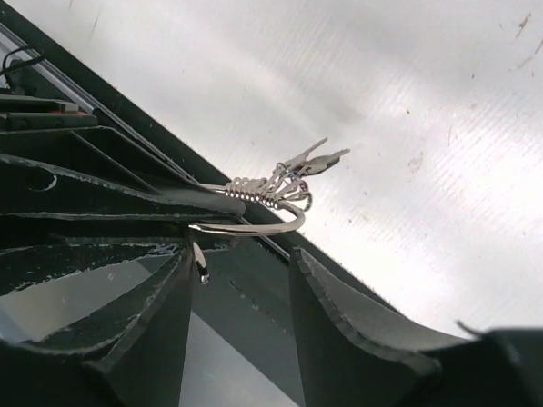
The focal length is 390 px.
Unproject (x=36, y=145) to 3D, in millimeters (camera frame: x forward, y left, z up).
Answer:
(143, 89, 22)

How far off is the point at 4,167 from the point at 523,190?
0.334m

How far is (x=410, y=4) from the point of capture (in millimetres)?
306

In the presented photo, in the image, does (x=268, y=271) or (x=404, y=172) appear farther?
(x=268, y=271)

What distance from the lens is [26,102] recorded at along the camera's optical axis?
6.17 inches

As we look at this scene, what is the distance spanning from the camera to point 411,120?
32.5 centimetres

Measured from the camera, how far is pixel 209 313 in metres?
0.450

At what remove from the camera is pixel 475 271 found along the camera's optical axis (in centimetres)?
33.5

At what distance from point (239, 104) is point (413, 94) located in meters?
0.153

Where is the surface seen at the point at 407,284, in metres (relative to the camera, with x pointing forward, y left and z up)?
(0.358, -0.121, -0.073)

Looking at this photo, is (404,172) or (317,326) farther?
(404,172)

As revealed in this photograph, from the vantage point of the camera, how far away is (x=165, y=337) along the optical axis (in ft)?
0.296

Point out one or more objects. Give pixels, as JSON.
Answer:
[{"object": "keyring", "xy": [267, 229]}]

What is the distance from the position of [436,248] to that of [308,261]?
249 millimetres

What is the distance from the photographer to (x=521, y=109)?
0.297m

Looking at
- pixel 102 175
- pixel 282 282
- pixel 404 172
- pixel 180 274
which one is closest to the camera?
pixel 180 274

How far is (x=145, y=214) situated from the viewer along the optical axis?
0.146 meters

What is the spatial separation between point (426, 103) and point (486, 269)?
14.4 centimetres
